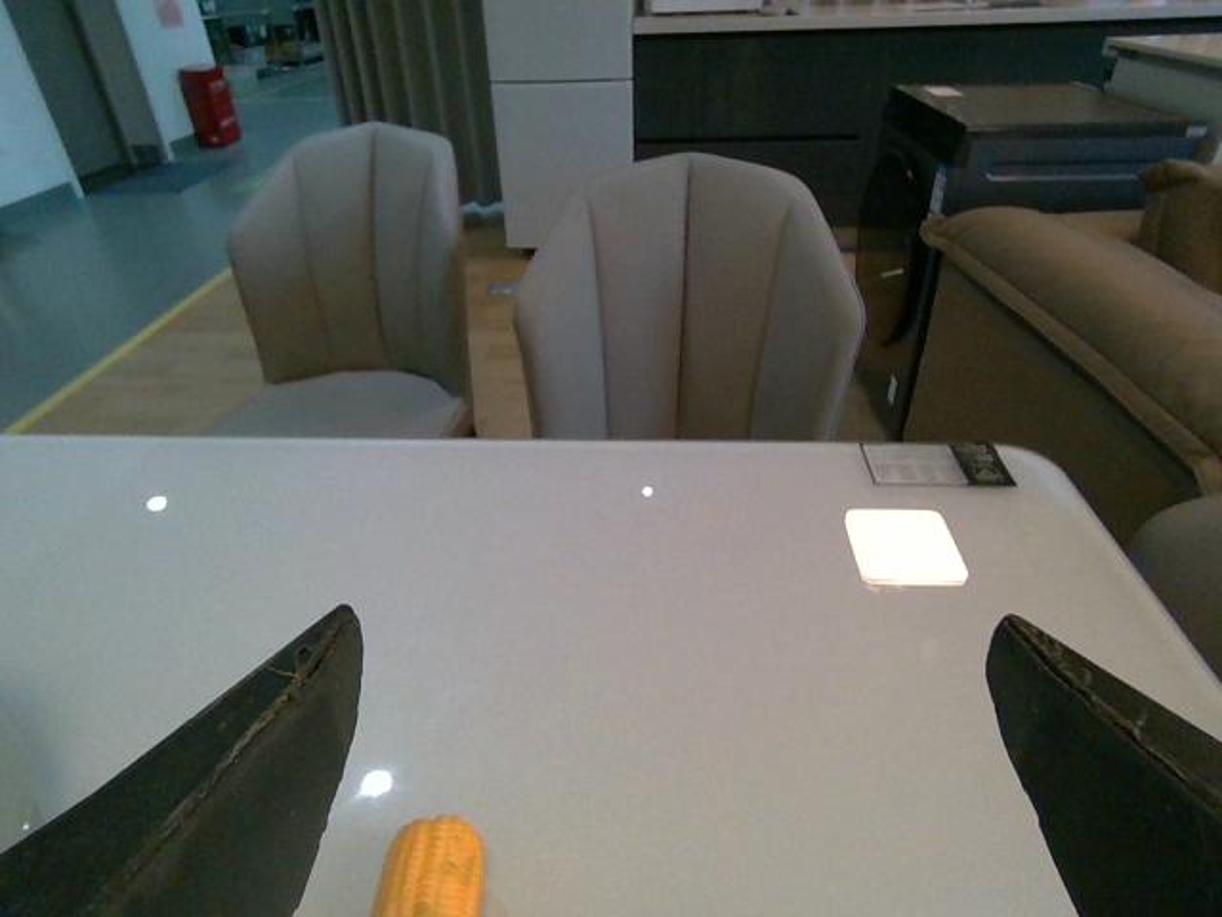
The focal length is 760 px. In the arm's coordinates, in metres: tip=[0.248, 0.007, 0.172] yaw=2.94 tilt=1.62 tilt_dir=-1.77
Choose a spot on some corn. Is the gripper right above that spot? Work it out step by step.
Corn: at (428, 870)
Where the gripper would land: below the image
Offset right in the image ≈ -0.103 m
Offset up in the image ≈ 0.153 m
Image right, in the arm's axes = (cos(yaw), sin(yaw)) = (cos(2.94), sin(2.94)) = (-0.980, 0.200)
Image up, in the arm's axes = (-sin(yaw), cos(yaw)) = (-0.200, -0.980)
Move = offset right × image right + offset up × image up = -0.103 × (-0.980, 0.200) + 0.153 × (-0.200, -0.980) = (0.070, -0.171) m
Target = tip + move = (0.248, 0.007) + (0.070, -0.171) = (0.318, -0.164) m
Distance to move = √(0.070² + (-0.171)²) = 0.185 m
Lined up (within 0.02 m)? 0.185 ≥ 0.02, so no
